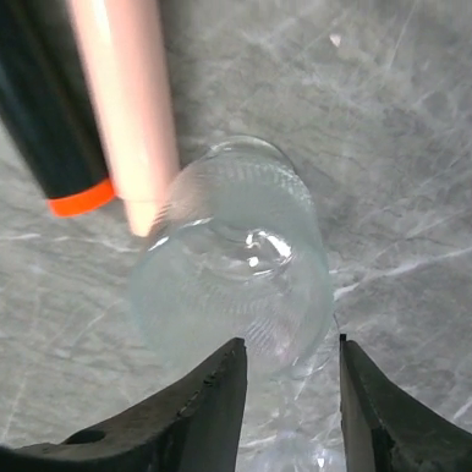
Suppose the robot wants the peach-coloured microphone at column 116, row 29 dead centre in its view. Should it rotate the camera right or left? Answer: Left
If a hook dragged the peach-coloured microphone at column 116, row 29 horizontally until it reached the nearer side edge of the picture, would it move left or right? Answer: Left
